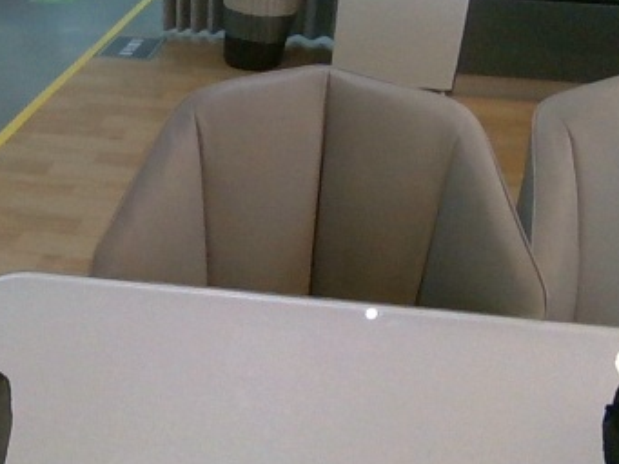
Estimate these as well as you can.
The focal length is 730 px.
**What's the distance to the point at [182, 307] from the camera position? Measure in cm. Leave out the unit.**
74.2

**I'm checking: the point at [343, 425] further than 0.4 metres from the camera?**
yes

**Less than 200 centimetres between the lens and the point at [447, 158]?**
yes

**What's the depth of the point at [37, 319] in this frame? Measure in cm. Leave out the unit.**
68.7

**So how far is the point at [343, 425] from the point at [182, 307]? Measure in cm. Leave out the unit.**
23.3

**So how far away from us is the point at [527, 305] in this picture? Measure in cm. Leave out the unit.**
77.3

